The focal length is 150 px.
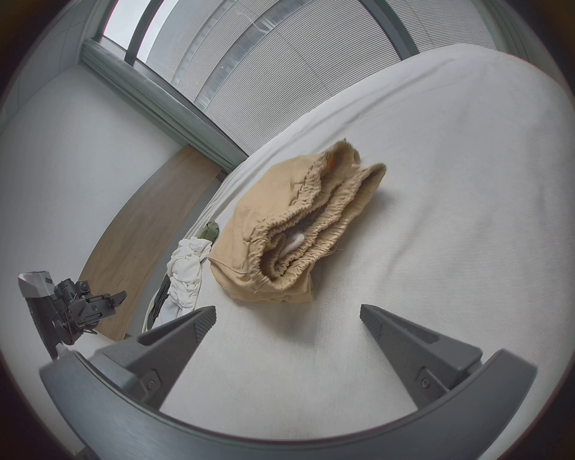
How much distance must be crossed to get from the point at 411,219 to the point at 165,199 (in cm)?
124.9

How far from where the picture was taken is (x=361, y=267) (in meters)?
0.114

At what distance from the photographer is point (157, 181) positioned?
2.881 ft

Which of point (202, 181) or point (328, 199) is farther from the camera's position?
point (202, 181)

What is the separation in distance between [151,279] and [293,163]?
1.036m

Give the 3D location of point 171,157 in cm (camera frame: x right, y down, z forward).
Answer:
(-91.2, -57.8, 97.9)

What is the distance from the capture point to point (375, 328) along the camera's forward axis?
7.0cm

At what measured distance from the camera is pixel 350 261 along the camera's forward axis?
0.407 feet

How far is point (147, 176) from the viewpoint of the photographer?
34.63 inches

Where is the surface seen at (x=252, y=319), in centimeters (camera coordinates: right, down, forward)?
(-4.1, 10.4, 16.5)

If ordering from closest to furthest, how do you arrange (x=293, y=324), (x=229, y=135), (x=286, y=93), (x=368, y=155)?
(x=293, y=324)
(x=368, y=155)
(x=286, y=93)
(x=229, y=135)

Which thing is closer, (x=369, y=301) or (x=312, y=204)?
(x=369, y=301)

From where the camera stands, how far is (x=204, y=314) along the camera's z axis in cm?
7.8

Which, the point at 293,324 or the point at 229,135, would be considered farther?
the point at 229,135

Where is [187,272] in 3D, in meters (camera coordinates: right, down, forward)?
(-0.256, 0.107, 0.352)

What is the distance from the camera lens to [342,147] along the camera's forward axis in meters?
0.133

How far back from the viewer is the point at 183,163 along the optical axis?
1046 millimetres

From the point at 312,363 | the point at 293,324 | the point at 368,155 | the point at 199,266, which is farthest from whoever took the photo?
the point at 199,266

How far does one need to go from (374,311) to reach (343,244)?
73 mm

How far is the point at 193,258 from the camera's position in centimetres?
39.1

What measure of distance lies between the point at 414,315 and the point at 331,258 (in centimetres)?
8.2

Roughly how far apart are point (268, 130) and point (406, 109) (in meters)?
1.072

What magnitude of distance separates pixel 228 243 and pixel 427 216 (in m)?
0.223
